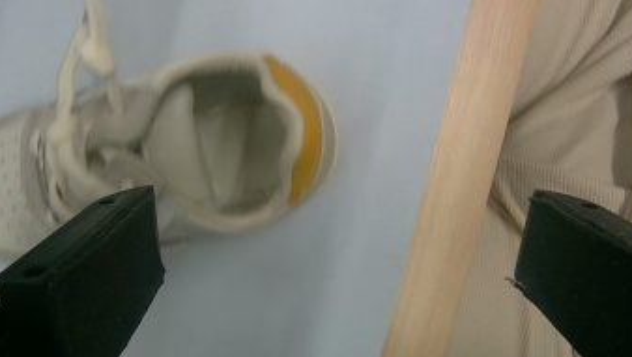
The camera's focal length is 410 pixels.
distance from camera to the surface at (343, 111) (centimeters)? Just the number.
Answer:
19.8
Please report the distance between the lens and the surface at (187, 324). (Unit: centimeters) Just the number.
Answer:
19.4
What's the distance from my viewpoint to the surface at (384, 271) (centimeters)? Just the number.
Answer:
20.2
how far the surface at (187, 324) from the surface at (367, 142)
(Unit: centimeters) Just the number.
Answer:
12.5
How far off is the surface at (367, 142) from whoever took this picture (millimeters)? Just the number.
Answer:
200
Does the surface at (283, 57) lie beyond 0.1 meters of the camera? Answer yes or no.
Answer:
yes
